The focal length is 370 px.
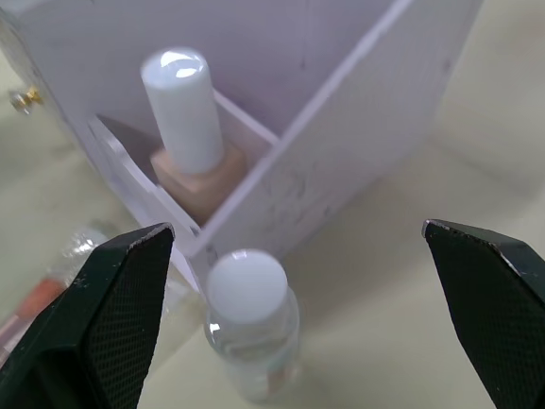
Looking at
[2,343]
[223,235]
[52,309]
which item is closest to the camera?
[52,309]

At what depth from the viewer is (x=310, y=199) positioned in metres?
0.195

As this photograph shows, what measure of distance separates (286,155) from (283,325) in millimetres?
69

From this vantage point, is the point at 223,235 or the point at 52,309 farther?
the point at 223,235

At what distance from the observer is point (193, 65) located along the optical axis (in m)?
0.130

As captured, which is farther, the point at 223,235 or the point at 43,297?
the point at 43,297

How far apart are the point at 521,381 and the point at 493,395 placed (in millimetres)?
11

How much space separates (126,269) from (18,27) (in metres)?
0.152

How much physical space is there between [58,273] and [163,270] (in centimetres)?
15.5

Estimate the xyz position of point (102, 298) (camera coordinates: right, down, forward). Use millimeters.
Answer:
(-28, 16, 61)

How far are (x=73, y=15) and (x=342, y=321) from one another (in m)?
0.201

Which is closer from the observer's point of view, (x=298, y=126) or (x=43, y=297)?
(x=298, y=126)

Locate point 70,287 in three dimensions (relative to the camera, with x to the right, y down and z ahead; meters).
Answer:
(-0.035, 0.014, 0.064)

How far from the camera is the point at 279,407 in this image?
17.6cm

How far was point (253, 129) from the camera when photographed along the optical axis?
17.2 centimetres

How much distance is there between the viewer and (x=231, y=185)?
0.555 ft

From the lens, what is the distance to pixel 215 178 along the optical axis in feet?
0.531

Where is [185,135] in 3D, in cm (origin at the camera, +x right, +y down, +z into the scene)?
(-3.4, -2.7, 14.5)

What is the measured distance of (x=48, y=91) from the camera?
184mm

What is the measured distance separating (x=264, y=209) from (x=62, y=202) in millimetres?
160

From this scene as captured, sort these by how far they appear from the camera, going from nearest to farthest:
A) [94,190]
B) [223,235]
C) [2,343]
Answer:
[223,235] → [2,343] → [94,190]

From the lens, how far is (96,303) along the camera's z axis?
0.060 m

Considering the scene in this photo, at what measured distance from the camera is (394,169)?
265 mm
